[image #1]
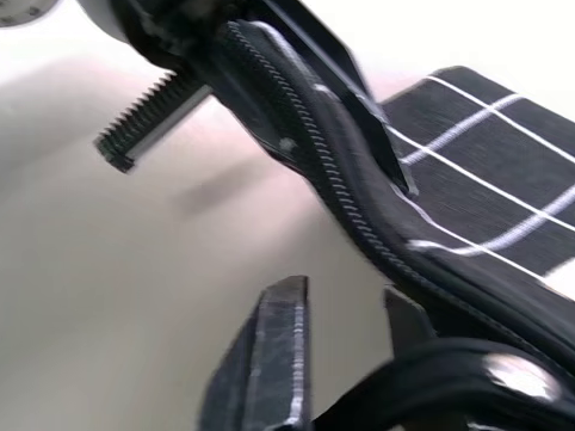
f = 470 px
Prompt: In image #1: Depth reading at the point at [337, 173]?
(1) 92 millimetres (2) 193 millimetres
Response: 1

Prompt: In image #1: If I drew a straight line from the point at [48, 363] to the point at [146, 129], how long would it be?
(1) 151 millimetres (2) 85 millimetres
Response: 2

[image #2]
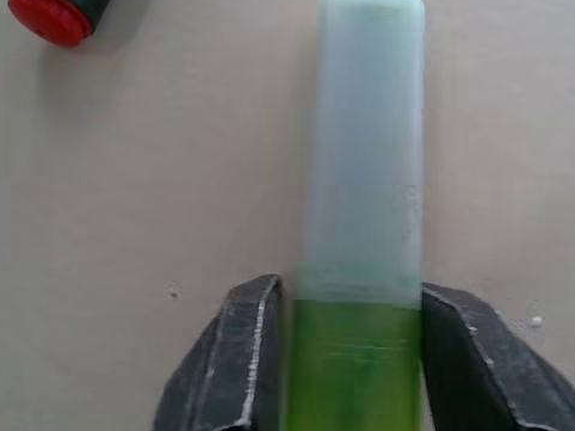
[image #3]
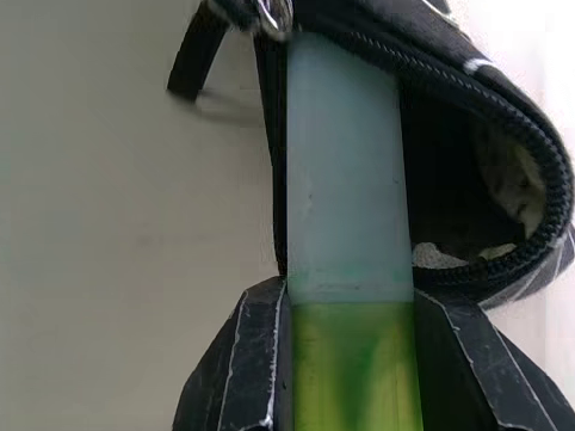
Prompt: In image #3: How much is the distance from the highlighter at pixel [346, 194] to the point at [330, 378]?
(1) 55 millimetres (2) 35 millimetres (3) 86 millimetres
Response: 2

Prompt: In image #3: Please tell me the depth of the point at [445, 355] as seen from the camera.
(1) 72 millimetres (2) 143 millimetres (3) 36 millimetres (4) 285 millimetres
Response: 1

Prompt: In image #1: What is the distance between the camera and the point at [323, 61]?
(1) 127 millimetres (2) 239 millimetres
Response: 1

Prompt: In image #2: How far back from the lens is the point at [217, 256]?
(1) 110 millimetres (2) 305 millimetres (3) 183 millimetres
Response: 1

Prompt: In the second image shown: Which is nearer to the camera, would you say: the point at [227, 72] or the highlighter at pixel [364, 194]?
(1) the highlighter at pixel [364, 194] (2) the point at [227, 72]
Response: 1

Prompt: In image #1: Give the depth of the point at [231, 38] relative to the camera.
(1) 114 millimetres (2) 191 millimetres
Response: 1

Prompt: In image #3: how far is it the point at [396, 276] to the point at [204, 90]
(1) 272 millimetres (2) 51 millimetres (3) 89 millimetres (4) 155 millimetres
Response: 3

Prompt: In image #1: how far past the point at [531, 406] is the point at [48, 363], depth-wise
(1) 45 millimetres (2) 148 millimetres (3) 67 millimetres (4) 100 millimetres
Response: 4

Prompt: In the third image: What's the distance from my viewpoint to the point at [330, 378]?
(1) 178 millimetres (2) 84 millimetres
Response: 2

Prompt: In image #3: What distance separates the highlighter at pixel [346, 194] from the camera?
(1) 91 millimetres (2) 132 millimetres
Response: 1

